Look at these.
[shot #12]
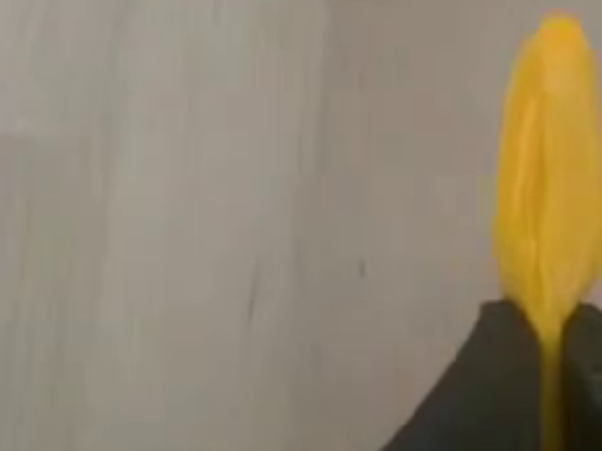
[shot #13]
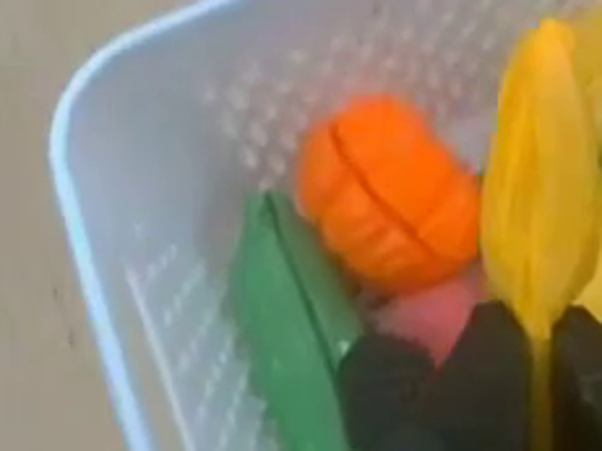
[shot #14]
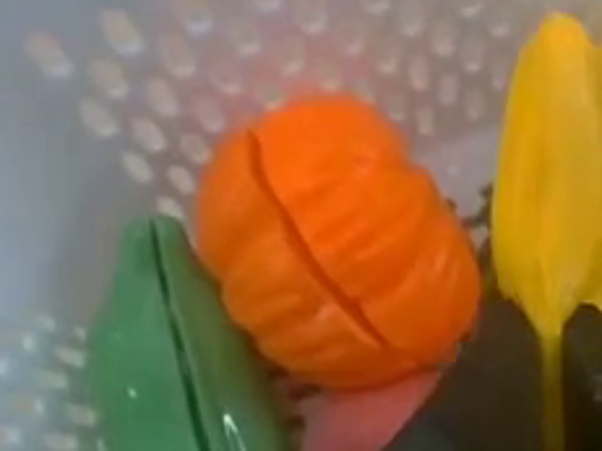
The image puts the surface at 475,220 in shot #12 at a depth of 19.4 cm.
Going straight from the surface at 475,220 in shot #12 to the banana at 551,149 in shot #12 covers 8.9 cm.
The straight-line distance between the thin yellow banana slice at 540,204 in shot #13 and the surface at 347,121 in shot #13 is 10.7 cm.
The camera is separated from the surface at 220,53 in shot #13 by 19.6 cm.
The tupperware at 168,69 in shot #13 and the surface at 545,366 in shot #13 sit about 12.7 cm from each other.
